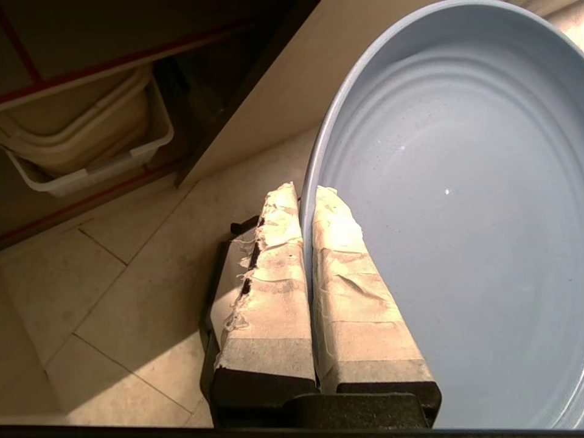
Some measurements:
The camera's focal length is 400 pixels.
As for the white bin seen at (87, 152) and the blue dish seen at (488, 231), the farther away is the white bin.
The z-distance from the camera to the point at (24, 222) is 27 in.
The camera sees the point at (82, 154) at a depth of 23 in.
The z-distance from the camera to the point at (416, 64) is 6 in.
